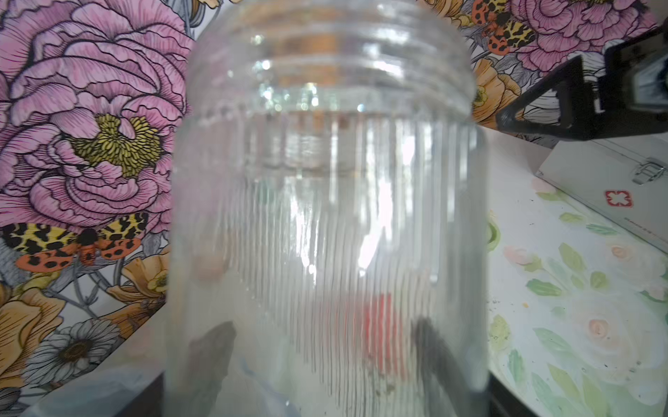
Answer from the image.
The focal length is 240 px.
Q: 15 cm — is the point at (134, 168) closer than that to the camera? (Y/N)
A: N.
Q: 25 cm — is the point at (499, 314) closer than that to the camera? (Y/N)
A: N.
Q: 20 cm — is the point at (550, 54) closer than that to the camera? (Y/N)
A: N.
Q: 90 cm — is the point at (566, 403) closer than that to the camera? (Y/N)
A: Y.
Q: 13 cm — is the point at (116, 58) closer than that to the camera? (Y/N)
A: N.
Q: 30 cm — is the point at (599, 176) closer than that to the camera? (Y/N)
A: N.
